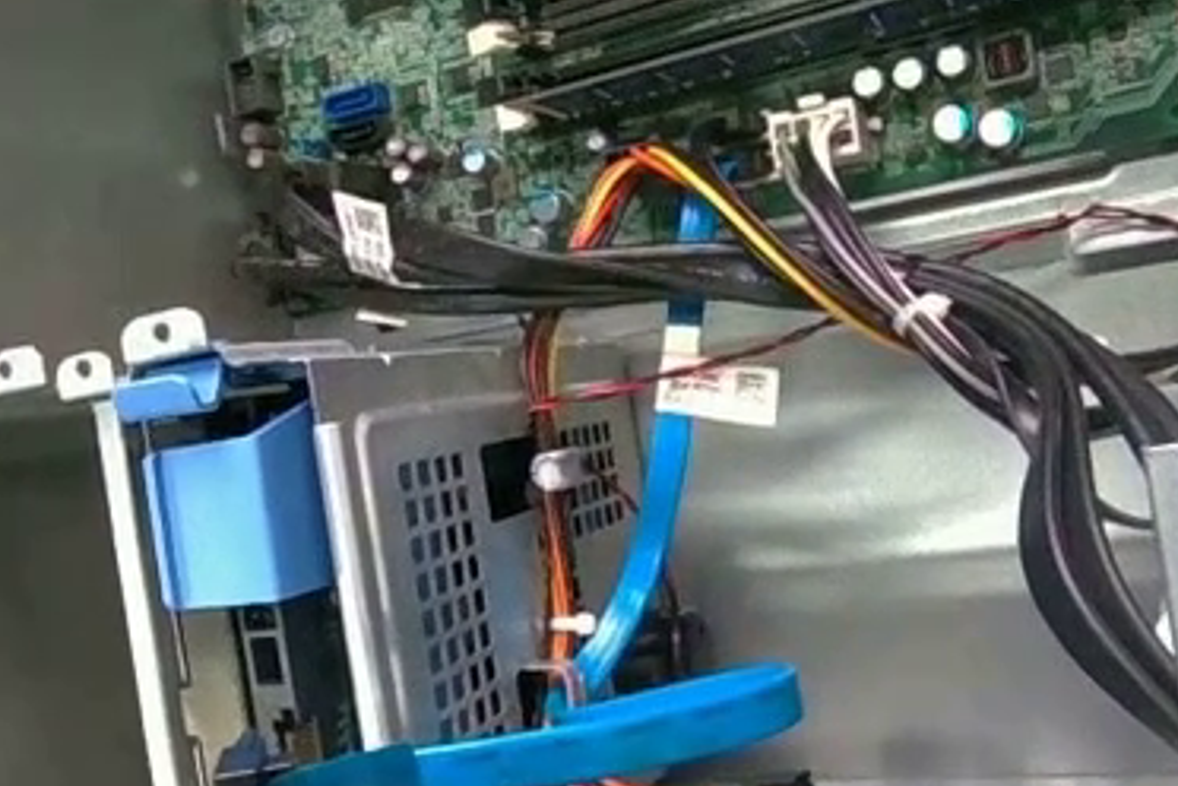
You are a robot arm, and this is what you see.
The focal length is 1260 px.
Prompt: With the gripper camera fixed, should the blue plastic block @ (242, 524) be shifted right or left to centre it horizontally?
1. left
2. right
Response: 2.

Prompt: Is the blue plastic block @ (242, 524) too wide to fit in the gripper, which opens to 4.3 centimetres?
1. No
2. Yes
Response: 1.

